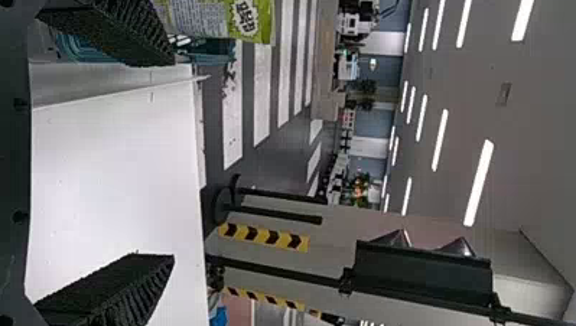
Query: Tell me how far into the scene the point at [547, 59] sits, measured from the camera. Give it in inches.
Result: It's about 109.7 in away.
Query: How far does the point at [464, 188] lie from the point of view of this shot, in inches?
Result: 177.4 in.
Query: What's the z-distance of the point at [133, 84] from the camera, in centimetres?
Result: It's 50.9 cm away.
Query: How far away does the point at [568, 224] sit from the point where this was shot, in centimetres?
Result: 227.2 cm, roughly.
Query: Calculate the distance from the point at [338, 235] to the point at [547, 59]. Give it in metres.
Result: Straight line: 2.499 m.
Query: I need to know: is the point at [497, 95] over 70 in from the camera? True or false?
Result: true
